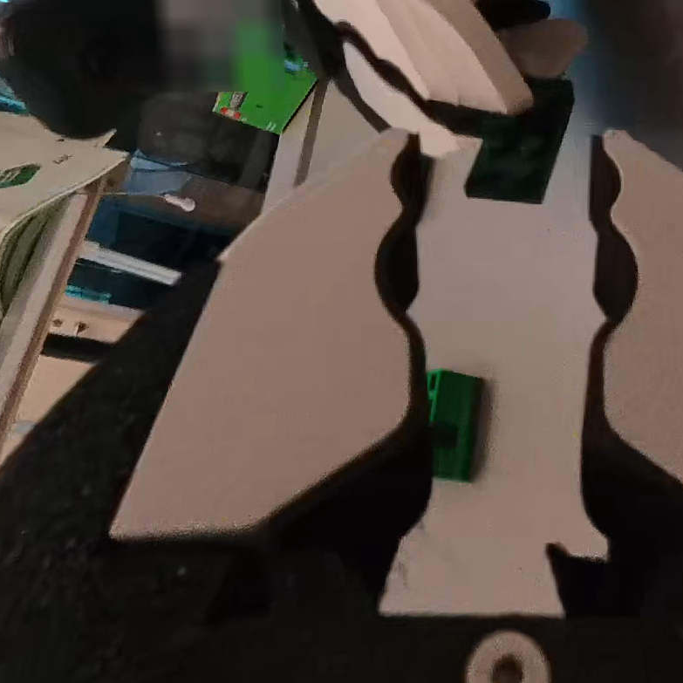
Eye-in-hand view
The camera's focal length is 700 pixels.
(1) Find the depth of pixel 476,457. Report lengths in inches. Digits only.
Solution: 9
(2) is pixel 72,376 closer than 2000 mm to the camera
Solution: No.
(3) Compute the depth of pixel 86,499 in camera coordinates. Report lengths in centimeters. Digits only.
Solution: 8
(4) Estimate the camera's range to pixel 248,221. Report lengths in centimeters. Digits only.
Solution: 402
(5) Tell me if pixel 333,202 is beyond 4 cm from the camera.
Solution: Yes.
